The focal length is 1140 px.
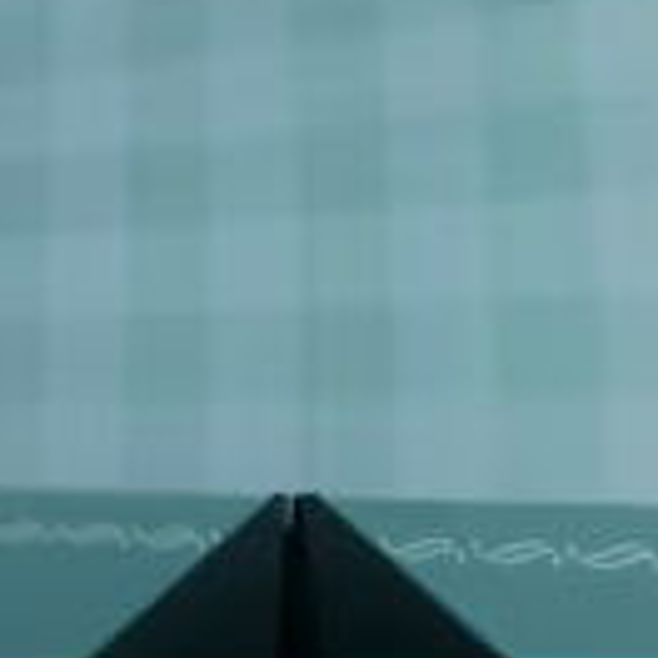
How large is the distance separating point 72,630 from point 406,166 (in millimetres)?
243

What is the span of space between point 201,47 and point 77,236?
100 millimetres

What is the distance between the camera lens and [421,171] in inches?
17.91

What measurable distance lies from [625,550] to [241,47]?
0.845 ft

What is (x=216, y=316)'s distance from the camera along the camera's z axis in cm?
47.9

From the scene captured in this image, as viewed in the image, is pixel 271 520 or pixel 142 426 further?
pixel 142 426

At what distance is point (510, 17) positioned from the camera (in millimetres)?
454

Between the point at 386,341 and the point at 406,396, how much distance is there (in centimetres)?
2.3

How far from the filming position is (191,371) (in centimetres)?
48.0

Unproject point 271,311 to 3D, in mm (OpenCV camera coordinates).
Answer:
(-24, -7, 472)

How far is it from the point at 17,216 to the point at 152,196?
68mm

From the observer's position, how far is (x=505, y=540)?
0.439 metres

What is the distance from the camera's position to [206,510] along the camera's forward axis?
475 mm

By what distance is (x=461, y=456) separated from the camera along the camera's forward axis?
44.4cm

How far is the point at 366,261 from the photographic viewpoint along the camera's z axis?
46.0 centimetres

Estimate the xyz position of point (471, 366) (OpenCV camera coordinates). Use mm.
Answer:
(55, 14, 445)

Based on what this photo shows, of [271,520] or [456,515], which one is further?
[456,515]

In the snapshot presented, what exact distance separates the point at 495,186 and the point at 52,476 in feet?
0.747

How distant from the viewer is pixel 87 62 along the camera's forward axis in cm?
51.1

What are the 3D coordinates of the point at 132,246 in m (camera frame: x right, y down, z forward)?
(-0.086, -0.036, 0.495)

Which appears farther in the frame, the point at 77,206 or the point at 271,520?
the point at 77,206
